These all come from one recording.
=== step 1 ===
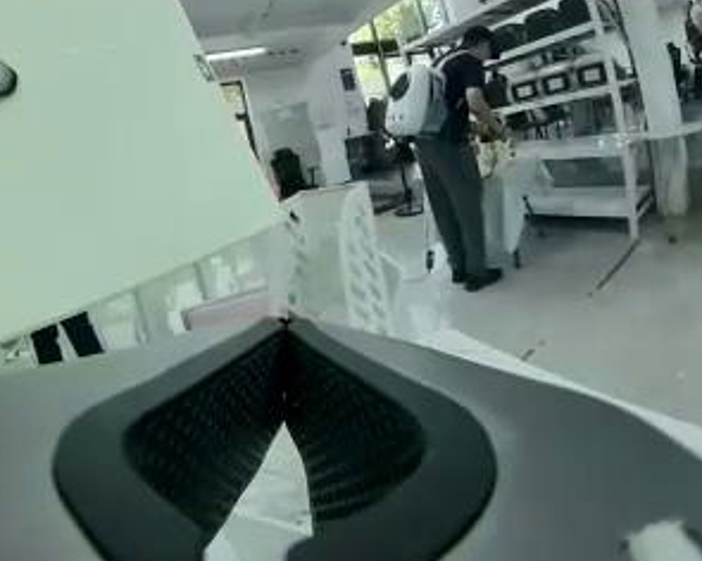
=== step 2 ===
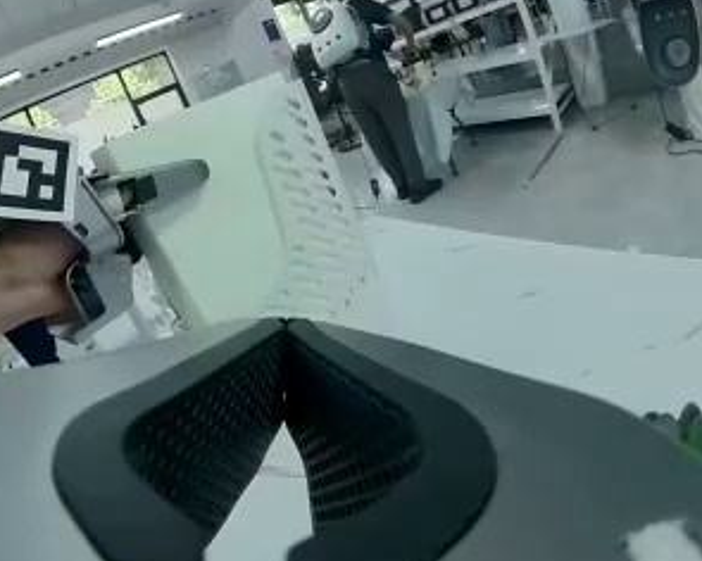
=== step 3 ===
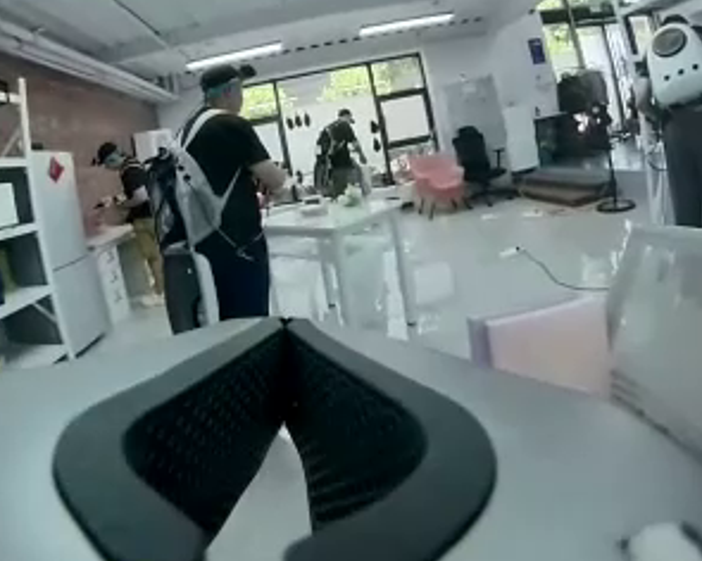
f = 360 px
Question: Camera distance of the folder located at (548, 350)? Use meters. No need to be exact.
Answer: 0.7 meters

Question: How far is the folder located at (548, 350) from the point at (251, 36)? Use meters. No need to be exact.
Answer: 4.3 meters

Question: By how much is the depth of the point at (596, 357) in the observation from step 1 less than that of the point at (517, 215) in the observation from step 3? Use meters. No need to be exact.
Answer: 2.7 meters

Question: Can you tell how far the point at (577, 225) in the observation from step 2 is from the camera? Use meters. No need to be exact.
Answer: 1.7 meters

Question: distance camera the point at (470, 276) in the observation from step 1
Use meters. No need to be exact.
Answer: 2.4 meters

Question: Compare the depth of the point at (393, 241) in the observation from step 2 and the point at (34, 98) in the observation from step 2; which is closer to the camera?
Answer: the point at (393, 241) in the observation from step 2

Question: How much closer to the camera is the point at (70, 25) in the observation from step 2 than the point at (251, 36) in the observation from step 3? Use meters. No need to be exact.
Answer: 1.0 meters

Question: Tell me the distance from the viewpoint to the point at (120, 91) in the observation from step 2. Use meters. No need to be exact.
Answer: 3.7 meters

